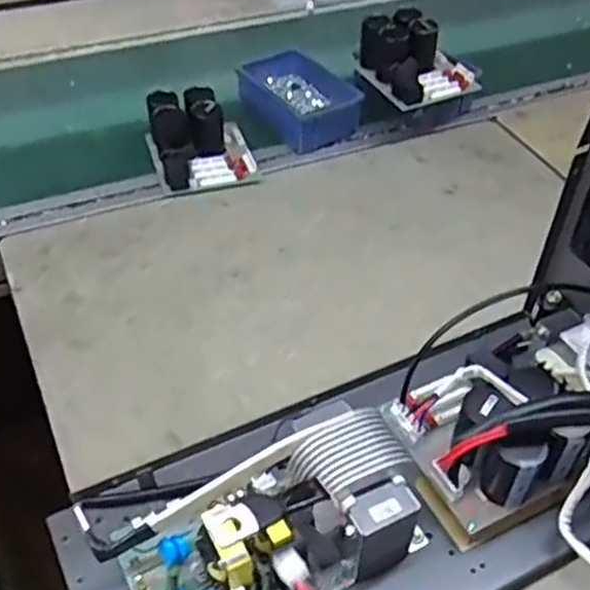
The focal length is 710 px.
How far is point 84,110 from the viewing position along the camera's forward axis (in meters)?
0.924

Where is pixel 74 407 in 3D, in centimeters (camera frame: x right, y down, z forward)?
(-18.0, 9.3, 58.6)

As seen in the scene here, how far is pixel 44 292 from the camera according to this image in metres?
0.677

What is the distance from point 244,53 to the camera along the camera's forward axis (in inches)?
41.07

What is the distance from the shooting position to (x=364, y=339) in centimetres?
64.9

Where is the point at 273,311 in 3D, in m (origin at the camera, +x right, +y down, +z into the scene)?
(-0.019, 0.017, 0.673)

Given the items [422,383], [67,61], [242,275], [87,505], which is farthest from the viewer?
[67,61]

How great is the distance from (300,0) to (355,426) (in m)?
0.956

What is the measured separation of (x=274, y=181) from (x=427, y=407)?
1.193 feet

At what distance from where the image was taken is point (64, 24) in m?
1.120

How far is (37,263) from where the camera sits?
27.84 inches

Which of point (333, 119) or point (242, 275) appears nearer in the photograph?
point (242, 275)

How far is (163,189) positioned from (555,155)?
0.460 meters

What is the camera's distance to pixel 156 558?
1.509 ft

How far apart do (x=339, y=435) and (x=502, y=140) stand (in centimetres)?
56.6

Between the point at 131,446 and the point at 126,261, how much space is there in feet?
0.728

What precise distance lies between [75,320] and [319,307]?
22.3cm

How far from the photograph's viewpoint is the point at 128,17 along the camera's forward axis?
1.158 metres

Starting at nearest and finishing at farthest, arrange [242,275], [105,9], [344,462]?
[344,462]
[242,275]
[105,9]

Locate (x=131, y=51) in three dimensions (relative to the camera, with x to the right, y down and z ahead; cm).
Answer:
(-22.4, -33.1, 102.7)

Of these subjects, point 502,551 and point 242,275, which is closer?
point 502,551

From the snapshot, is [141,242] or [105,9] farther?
[105,9]

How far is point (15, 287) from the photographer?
0.690 m
